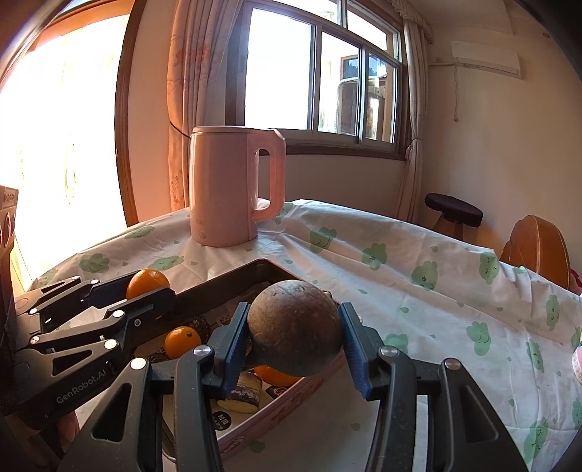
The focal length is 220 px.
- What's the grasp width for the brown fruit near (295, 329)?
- about 4.0 centimeters
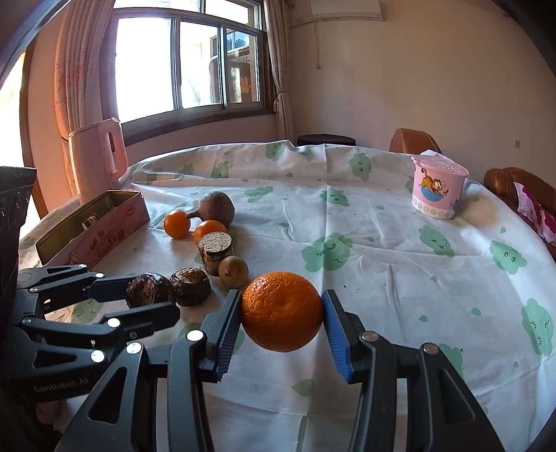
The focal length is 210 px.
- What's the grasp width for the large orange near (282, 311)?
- about 4.2 centimeters
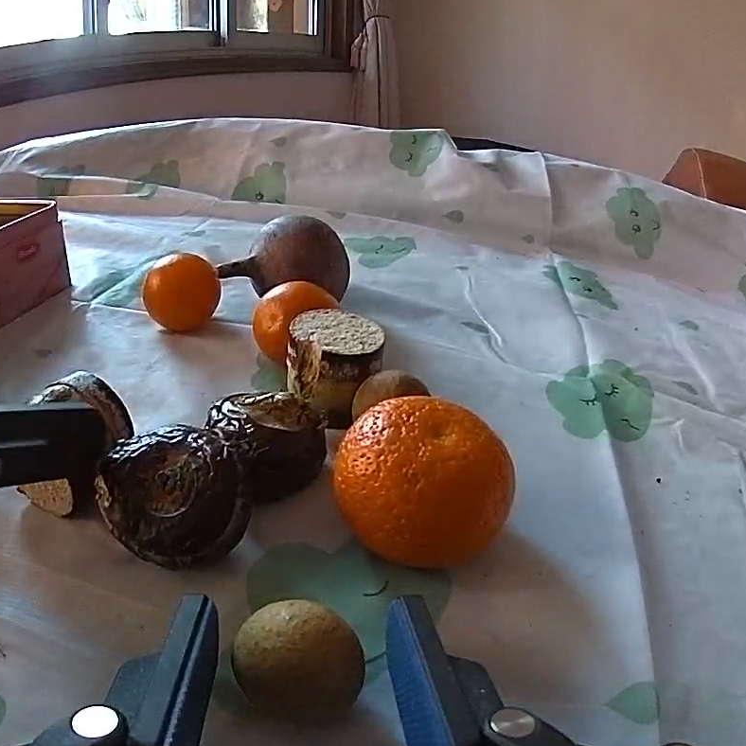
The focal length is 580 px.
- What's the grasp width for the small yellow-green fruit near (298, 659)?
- about 2.6 centimeters
